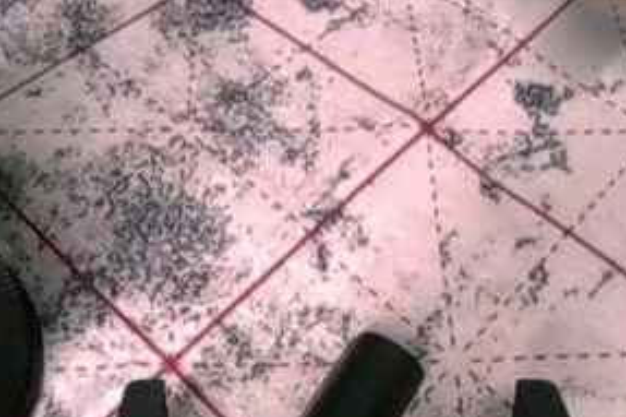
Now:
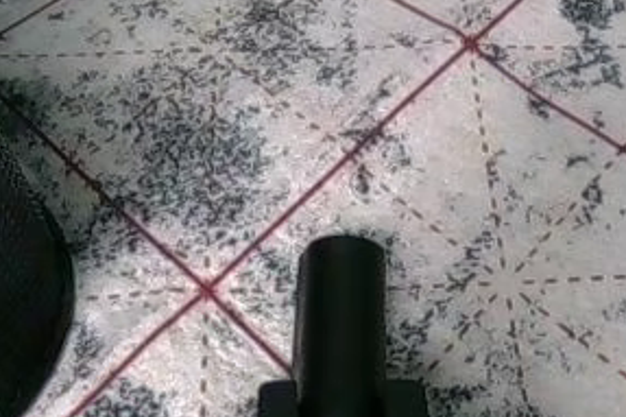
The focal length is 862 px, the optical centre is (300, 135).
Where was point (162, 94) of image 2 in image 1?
[133, 172]
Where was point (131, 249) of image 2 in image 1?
[99, 323]
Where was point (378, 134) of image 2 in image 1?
[338, 214]
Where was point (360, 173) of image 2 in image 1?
[320, 252]
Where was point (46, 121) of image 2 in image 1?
[22, 196]
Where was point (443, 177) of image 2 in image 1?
[399, 257]
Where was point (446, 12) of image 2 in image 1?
[405, 96]
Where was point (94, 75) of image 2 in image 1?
[69, 151]
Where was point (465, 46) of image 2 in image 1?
[422, 130]
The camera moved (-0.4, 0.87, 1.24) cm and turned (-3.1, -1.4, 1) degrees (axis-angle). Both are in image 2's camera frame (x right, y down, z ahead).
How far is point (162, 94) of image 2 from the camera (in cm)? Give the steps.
In image 1: (133, 172)
Lens distortion: small
Corrected for the turn = (133, 172) rotated by (3.1, 1.4, -1) degrees = (155, 128)
Shift in y = 128 - 94 = 34 px
Pixels from centre = 128 - 135 = -7 px
Depth = (focal length · move down - pixels from centre · move ahead) / shift = (862 · 0.87 - (-7) · 1.24) / 34 = (749.94 - (-8.68)) / 34 = 758.62 / 34 = 22.3 cm
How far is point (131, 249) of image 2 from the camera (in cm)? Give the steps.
In image 1: (99, 323)
Lens distortion: small
Corrected for the turn = (99, 323) rotated by (3.1, 1.4, -1) degrees = (126, 277)
Shift in y = 277 - 249 = 28 px
Pixels from centre = 277 - 135 = 142 px
Depth = (focal length · move down - pixels from centre · move ahead) / shift = (862 · 0.87 - 142 · 1.24) / 28 = (749.94 - 176.08) / 28 = 573.86 / 28 = 20.5 cm
